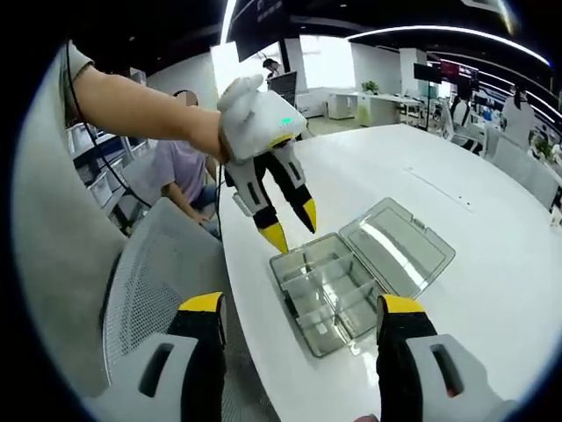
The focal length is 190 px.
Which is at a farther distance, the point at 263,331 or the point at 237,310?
the point at 237,310

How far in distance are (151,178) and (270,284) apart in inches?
45.43

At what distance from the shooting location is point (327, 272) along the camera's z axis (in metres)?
0.259

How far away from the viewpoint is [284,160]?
8.84 inches

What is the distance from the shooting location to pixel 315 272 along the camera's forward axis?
245mm

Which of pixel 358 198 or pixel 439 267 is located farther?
pixel 358 198

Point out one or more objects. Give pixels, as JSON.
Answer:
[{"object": "mesh chair", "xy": [149, 281]}]

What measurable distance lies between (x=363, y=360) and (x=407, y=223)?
0.217 meters

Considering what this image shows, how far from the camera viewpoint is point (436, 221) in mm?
334

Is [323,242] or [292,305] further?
[323,242]

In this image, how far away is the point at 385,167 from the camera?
545mm

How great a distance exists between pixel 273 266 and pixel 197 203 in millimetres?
1137

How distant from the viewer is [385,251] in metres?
0.255

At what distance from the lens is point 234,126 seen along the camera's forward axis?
0.135 m

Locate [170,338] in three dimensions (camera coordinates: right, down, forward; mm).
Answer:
(-53, 53, 52)

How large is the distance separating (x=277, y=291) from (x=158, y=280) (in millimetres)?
189

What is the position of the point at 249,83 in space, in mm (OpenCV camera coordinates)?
(-38, -109, 124)

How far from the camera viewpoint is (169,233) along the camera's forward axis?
0.868ft
